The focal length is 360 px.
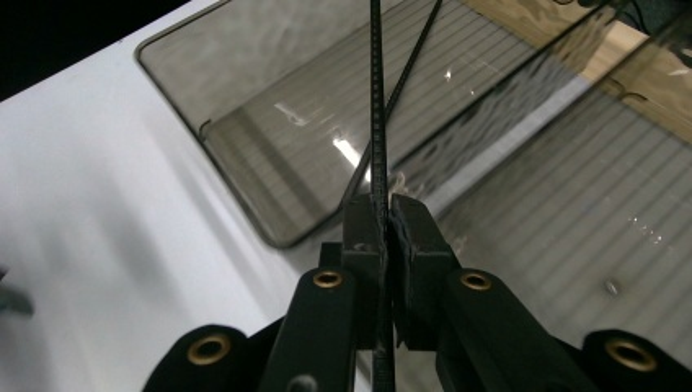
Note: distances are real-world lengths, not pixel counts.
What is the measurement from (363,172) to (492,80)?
121mm

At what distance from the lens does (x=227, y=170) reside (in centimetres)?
25.0

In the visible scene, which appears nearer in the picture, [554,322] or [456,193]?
[554,322]

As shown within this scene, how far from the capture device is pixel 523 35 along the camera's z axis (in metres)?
0.277

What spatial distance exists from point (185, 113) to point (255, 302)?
14.0cm

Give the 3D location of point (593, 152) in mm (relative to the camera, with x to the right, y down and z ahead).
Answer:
(160, -28, 227)

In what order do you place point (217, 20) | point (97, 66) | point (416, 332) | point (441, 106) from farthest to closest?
point (97, 66) > point (441, 106) > point (217, 20) > point (416, 332)

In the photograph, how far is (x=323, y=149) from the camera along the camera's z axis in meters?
0.249

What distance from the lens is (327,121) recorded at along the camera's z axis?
0.259 metres

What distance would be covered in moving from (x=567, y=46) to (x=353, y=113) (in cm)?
13.5

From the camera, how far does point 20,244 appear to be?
0.243 metres

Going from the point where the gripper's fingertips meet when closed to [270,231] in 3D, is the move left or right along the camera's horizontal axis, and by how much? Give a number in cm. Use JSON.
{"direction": "left", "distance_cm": 5.7}

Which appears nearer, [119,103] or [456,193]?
[456,193]

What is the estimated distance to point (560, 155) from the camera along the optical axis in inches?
8.98

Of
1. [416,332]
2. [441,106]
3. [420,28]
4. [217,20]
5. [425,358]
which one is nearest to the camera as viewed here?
[416,332]

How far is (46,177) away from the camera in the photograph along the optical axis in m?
0.266

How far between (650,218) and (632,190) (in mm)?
19

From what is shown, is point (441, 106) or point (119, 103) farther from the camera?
point (119, 103)

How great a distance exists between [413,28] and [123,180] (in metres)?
0.254

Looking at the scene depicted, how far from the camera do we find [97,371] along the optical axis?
0.202 m

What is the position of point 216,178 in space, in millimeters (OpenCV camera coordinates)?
(-91, -12, 249)

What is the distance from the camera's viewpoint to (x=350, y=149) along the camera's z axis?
0.809 ft

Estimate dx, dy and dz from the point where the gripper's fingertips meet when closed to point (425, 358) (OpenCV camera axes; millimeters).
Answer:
(33, 79, 74)

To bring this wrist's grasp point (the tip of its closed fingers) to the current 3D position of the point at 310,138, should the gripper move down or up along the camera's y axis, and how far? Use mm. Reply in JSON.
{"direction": "up", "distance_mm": 48}

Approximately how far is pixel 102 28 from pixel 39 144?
0.446ft

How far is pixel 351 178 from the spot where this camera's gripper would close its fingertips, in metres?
0.125

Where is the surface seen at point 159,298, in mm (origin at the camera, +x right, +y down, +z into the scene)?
(-115, 63, 217)
